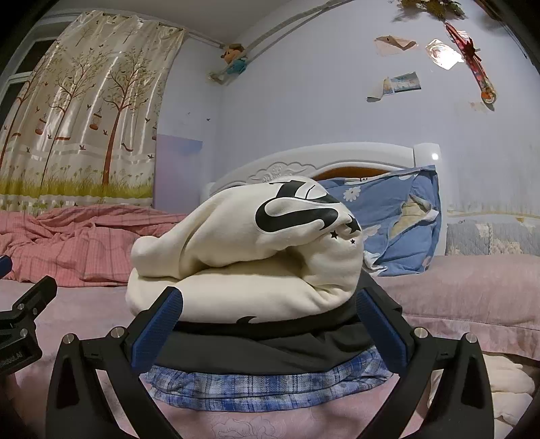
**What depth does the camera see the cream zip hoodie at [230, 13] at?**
I can't spot any cream zip hoodie.

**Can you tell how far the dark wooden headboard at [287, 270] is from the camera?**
There isn't a dark wooden headboard in this view.

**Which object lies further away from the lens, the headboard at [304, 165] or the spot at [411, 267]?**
The farther one is the headboard at [304, 165].

